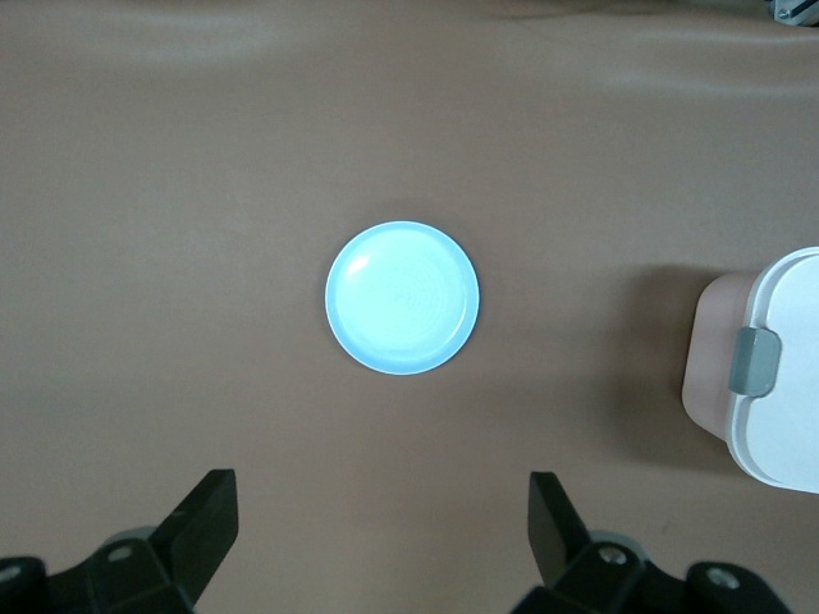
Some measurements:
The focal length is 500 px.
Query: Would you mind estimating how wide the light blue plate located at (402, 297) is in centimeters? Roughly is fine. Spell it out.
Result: nineteen centimetres
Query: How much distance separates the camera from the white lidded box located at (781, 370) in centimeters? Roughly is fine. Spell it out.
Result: forty-seven centimetres
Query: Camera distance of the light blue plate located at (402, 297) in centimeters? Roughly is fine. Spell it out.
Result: sixty-one centimetres
